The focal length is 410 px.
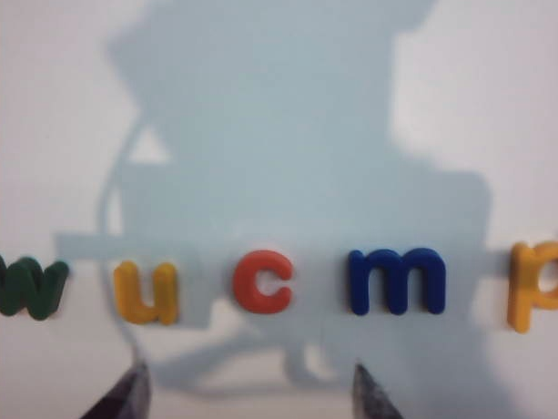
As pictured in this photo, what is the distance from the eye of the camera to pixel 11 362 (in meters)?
0.176

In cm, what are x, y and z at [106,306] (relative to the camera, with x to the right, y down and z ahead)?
(-6.8, 3.8, 16.5)

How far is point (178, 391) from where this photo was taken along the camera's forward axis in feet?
0.563

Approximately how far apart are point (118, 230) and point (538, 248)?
5.90 inches

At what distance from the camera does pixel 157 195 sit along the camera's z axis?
0.495 feet

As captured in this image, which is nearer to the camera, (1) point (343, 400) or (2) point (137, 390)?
(2) point (137, 390)

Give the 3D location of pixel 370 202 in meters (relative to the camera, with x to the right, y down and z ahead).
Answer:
(0.032, -0.002, 0.145)

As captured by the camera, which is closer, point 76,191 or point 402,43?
point 402,43

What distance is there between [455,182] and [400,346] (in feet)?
0.214

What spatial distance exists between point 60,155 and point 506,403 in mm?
192

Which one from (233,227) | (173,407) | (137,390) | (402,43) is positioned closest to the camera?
(137,390)

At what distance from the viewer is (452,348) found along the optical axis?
0.156 m

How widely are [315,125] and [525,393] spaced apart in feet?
0.428

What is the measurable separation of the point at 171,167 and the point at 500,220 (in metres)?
0.116

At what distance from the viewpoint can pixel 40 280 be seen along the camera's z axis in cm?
16.1

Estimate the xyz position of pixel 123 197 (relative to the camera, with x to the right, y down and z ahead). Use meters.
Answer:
(-0.057, -0.004, 0.152)

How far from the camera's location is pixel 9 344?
6.82 inches

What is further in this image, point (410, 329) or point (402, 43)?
point (410, 329)

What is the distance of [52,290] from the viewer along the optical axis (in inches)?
6.32

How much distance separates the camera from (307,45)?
0.133 m

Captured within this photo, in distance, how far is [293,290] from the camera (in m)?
0.156

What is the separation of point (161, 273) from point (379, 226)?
0.082 meters

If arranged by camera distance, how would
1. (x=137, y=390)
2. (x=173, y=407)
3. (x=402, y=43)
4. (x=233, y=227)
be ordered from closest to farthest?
1. (x=137, y=390)
2. (x=402, y=43)
3. (x=233, y=227)
4. (x=173, y=407)
